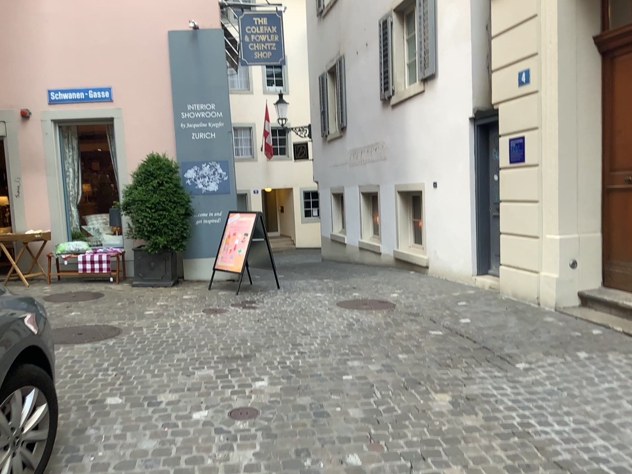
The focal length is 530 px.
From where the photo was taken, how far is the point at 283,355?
13.2ft

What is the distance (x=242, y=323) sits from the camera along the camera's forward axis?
4.92 metres

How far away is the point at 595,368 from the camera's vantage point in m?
3.76

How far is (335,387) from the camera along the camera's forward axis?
3414 mm

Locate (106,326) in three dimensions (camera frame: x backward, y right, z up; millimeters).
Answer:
(-4762, -1854, -804)

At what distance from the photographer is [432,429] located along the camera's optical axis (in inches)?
113

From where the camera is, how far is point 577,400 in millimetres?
3268

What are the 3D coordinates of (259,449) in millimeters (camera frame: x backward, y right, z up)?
(-2641, -259, -1066)

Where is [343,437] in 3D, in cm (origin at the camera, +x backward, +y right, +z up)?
(-278, 17, -106)

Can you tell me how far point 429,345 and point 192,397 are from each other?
200 cm

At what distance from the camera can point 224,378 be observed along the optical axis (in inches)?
141

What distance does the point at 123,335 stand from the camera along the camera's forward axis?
448 centimetres

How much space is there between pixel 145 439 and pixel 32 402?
648mm

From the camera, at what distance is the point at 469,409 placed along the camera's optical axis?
3.11 m
